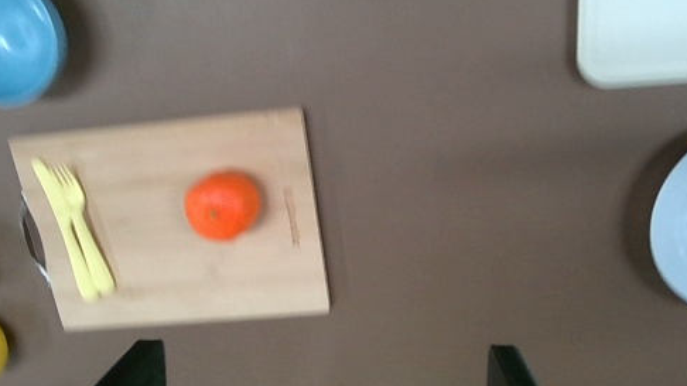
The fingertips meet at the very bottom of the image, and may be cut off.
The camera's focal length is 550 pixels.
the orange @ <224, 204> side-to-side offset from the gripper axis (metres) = 0.129 to the left
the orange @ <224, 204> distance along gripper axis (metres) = 0.387
